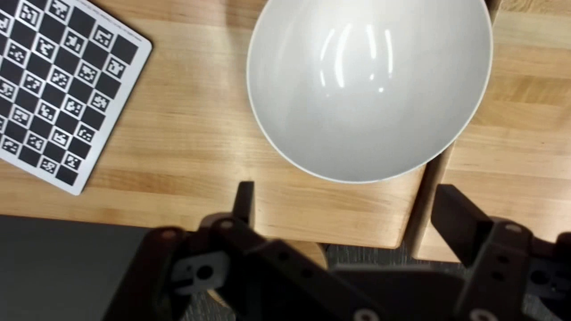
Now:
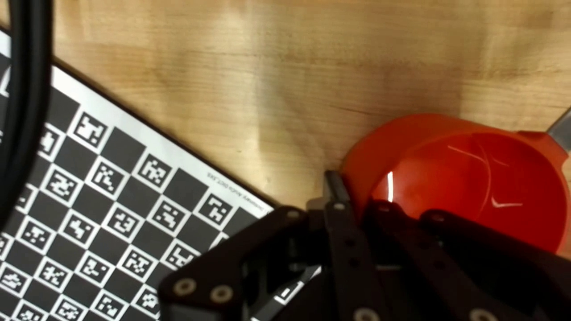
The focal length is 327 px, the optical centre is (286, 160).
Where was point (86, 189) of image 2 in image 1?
out of view
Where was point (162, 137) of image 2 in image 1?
out of view
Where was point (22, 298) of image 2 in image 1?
out of view
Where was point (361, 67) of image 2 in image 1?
out of view
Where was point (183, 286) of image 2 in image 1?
on the gripper
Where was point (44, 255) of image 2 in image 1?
out of view
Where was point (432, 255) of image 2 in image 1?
on the gripper
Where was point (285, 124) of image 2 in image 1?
out of view
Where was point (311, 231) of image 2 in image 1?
on the gripper
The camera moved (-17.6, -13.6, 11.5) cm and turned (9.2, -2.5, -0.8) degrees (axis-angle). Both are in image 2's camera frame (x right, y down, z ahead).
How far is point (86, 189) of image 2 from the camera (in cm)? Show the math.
Same point in image 1: out of view, so can't triangulate
Estimated depth ≈ 18.6 cm
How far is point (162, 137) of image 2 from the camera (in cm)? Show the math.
Same point in image 1: out of view, so can't triangulate
Estimated depth ≈ 17.7 cm
